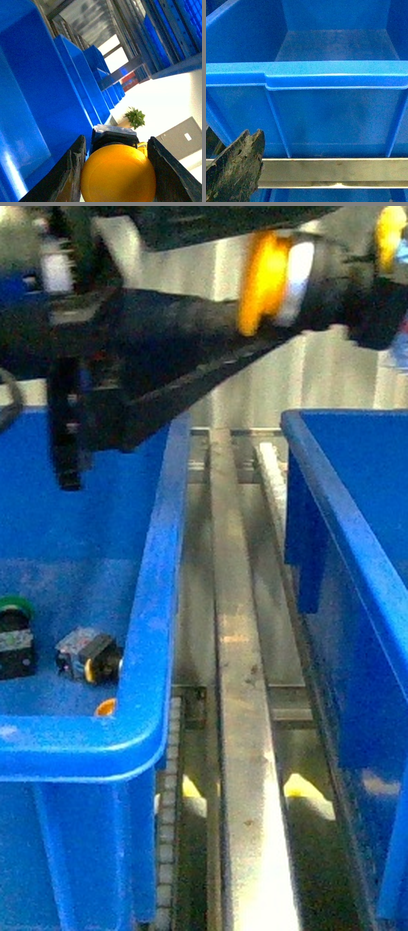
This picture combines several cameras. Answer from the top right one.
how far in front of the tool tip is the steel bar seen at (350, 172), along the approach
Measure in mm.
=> Looks like 101 millimeters.
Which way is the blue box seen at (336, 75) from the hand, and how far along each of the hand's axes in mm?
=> Looks like 8 millimeters left, 6 millimeters up and 64 millimeters forward.
